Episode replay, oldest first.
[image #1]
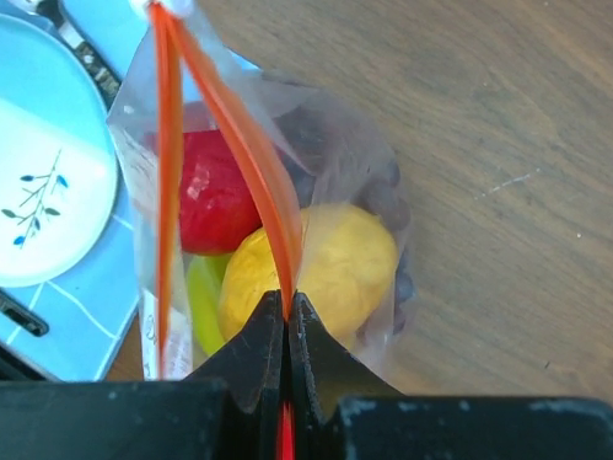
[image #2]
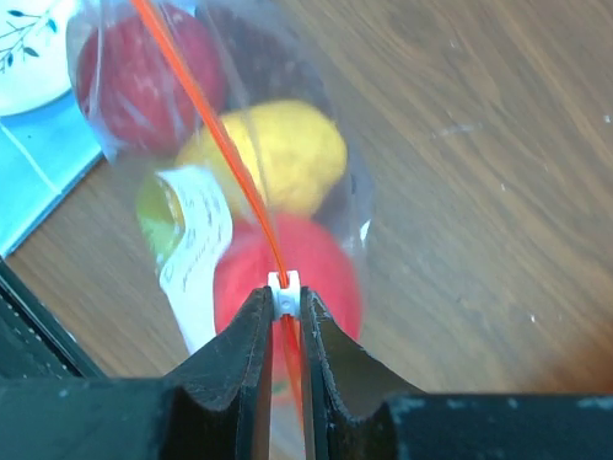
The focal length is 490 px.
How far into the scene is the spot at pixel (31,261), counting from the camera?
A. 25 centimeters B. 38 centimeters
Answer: B. 38 centimeters
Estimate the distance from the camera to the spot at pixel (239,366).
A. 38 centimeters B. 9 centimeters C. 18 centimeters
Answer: B. 9 centimeters
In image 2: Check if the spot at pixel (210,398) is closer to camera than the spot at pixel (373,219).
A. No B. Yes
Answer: B. Yes
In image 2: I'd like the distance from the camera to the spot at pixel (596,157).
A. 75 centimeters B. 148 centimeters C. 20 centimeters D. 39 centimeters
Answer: D. 39 centimeters
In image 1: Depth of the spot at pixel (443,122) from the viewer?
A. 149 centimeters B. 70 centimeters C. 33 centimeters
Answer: C. 33 centimeters
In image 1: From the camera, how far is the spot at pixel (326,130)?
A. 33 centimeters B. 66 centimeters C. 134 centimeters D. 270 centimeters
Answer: A. 33 centimeters
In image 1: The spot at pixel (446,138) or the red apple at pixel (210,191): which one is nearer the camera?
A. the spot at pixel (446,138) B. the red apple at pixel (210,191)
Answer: B. the red apple at pixel (210,191)
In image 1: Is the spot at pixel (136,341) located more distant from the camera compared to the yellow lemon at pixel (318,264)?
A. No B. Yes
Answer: B. Yes
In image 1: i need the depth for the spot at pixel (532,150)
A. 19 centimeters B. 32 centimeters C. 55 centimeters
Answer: B. 32 centimeters
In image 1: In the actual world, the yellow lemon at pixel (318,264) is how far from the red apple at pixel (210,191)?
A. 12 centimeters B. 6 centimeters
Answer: B. 6 centimeters
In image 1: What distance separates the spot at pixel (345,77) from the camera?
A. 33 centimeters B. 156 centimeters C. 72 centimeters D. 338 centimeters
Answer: A. 33 centimeters
